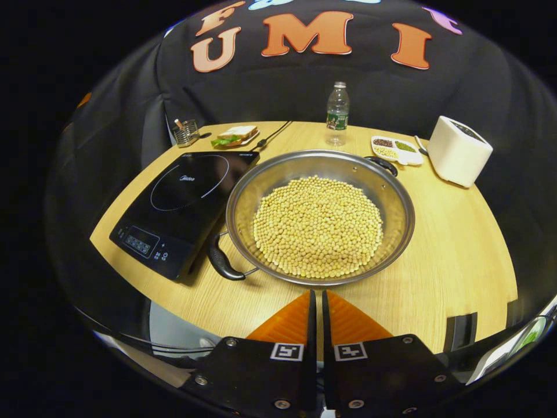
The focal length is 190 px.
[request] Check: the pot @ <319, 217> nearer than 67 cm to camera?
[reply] yep
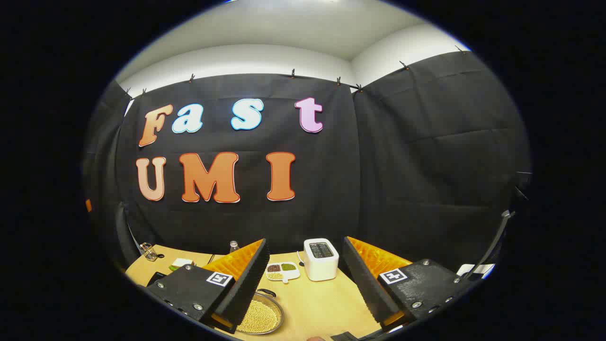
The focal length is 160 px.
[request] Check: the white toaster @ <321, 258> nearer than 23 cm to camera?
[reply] nope
